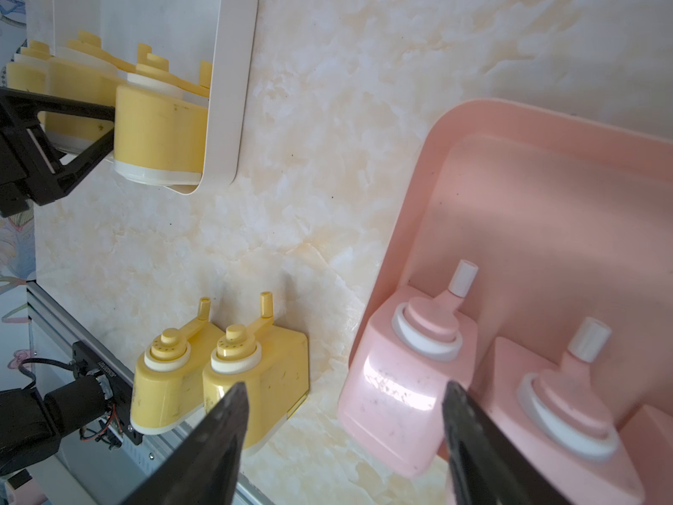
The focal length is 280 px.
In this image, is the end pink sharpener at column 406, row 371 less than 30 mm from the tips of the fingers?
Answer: no
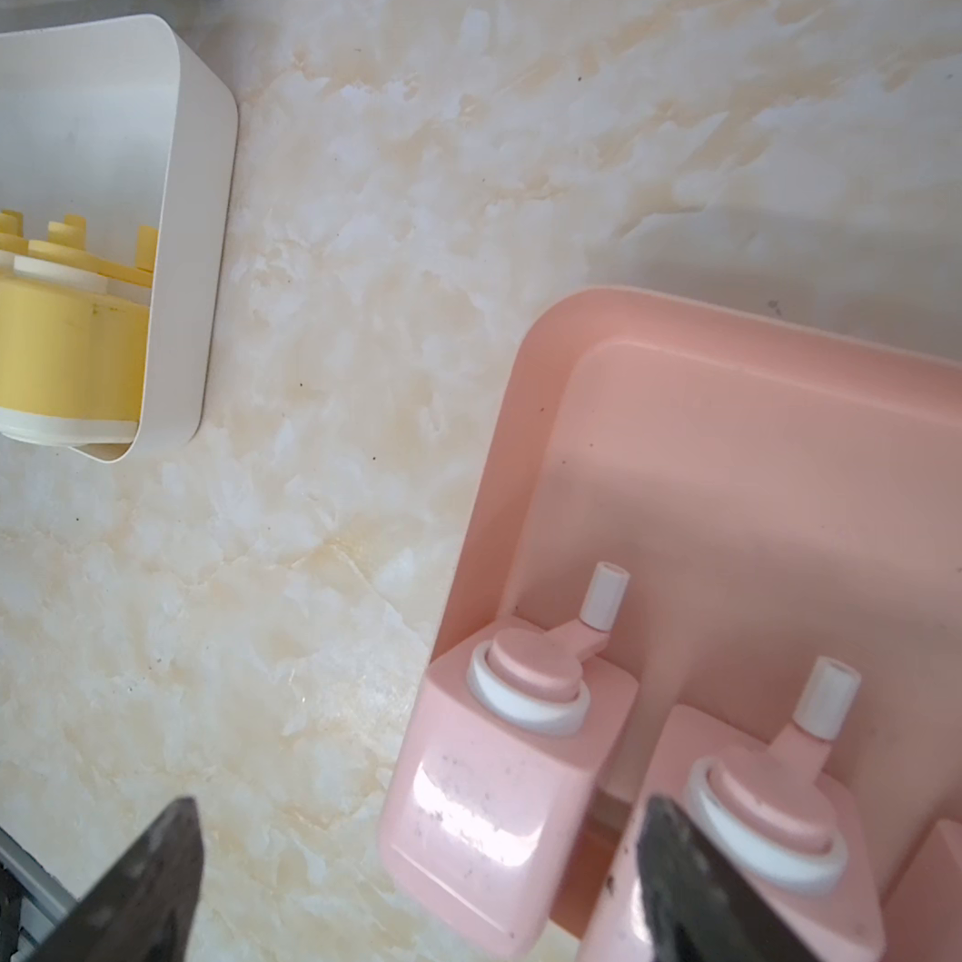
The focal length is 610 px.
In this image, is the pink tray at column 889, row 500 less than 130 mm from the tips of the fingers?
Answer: no
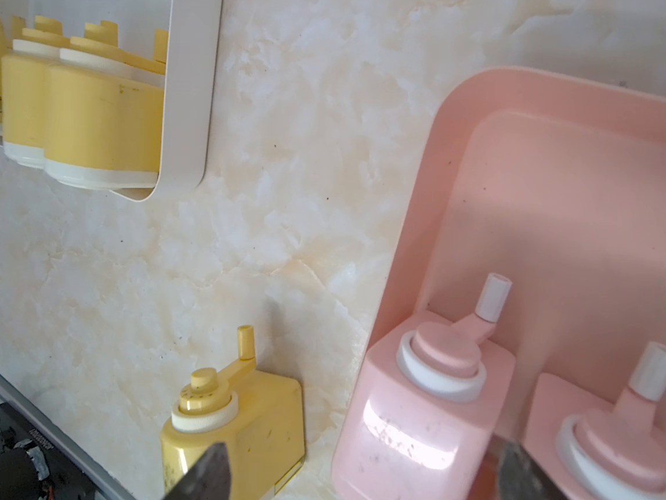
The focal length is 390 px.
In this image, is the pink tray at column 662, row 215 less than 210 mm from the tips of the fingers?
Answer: yes
